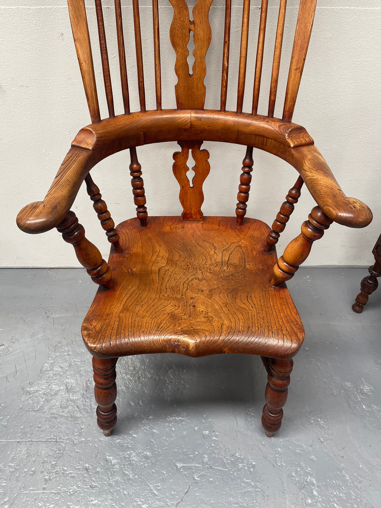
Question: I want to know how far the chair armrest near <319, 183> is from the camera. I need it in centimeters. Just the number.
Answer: 112.6

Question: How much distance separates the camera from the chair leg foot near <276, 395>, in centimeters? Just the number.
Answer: 132.9

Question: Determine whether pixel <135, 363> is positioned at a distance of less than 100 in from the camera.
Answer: yep

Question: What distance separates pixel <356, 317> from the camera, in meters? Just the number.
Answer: 1.819

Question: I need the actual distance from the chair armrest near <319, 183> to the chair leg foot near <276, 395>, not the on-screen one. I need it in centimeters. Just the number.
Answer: 53.9

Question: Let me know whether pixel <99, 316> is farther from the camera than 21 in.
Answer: yep

